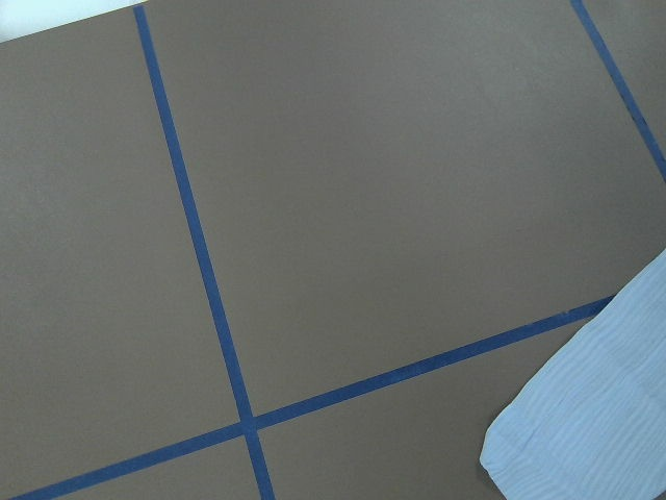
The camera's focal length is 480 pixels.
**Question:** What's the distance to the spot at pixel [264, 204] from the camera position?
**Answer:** 411 mm

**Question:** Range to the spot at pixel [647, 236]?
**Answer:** 405 mm

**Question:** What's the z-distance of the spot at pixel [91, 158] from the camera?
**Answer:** 420 mm

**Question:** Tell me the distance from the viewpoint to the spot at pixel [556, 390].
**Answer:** 376 mm

